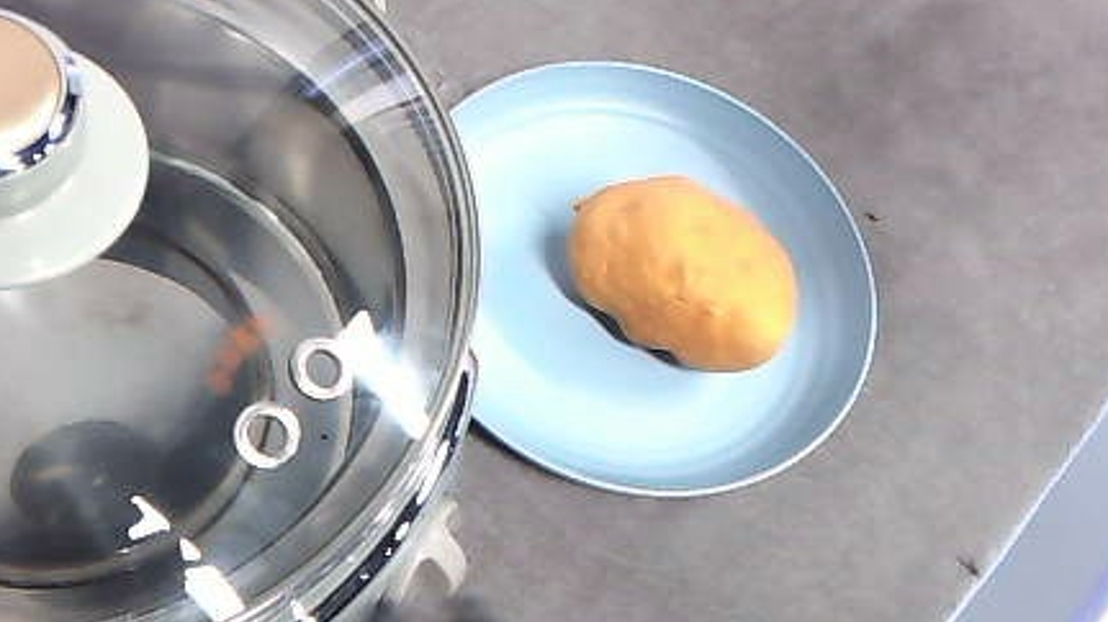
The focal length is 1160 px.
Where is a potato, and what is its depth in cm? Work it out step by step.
Pixel: (682, 271)
Edge pixels: (570, 223), (796, 316)
Span in pixels = sqrt((796 - 570)^2 + (316 - 223)^2) = 244 px
Physical span ≈ 9.4 cm
Depth = focal length * physical span / span in pixels = 1160 * 9.4 / 244 = 44.7 cm
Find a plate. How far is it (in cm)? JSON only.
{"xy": [785, 402], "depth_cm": 47.1}
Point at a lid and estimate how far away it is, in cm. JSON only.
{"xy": [16, 248], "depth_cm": 27.0}
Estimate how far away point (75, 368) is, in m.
0.363
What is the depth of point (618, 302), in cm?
45.7
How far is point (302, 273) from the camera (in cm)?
39.3
